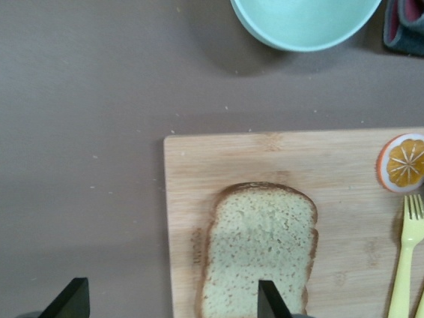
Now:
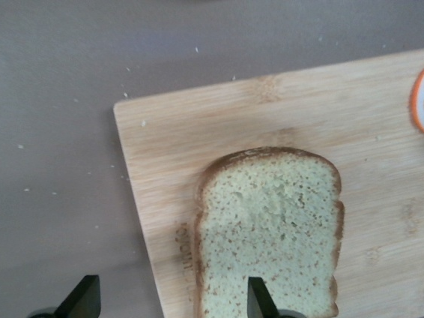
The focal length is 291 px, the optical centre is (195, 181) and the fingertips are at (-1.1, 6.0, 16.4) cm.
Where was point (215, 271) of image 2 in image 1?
[217, 266]
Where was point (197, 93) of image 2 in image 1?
[222, 138]
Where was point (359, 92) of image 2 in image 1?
[339, 152]
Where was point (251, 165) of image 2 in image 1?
[253, 193]
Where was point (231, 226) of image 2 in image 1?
[233, 235]
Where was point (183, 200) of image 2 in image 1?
[201, 211]
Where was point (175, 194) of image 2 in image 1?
[196, 206]
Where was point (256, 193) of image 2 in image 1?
[254, 214]
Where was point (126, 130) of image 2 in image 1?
[169, 157]
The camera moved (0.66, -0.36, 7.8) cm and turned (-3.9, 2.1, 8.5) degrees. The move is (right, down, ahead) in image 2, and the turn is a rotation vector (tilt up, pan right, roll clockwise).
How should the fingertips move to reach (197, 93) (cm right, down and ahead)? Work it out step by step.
Match in image 1: (222, 138)
Lens distortion: small
With the camera's turn undone = (222, 138) rotated by (3.9, -2.1, -8.5) degrees = (203, 115)
Parallax in y = 115 - 93 = 22 px
Pixels from centre = 115 - 181 = -66 px
Depth = (focal length × move down - pixels from centre × move ahead) / parallax = (291 × (-0.36) - (-66) × 7.8) / 22 = (-104.76 - (-514.8)) / 22 = 410.04 / 22 = 18.6 cm
Right of the camera = (x - centre x) × depth / focal length = (197 - 195) × 18.6 / 291 = 0.1 cm
Down from the camera = (y - centre y) × depth / focal length = (93 - 181) × 18.6 / 291 = -5.6 cm
Offset = (right, down, depth) - fingertips = (0.1, -5.6, 18.6) - (-1.1, 6.0, 16.4) = (1.2, -11.6, 2.2) cm
Between the fingers? no
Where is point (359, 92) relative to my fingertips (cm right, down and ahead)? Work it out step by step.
Match in image 1: (339, 152)
Lens distortion: small
With the camera's turn undone = (339, 152) rotated by (3.9, -2.1, -8.5) degrees = (320, 112)
Parallax in x = 320 - 359 = -39 px
Pixels from centre = 320 - 195 = 125 px
Depth = (focal length × move right - pixels from centre × move ahead) / parallax = (291 × 0.66 - 125 × 7.8) / (-39) = (192.06 - 975) / (-39) = -782.94 / (-39) = 20.1 cm
Right of the camera ≈ 11.5 cm
Down from the camera ≈ -6.2 cm
Offset = (right, down, depth) - fingertips = (11.5, -6.2, 20.1) - (-1.1, 6.0, 16.4) = (12.6, -12.2, 3.7) cm
Between the fingers? no
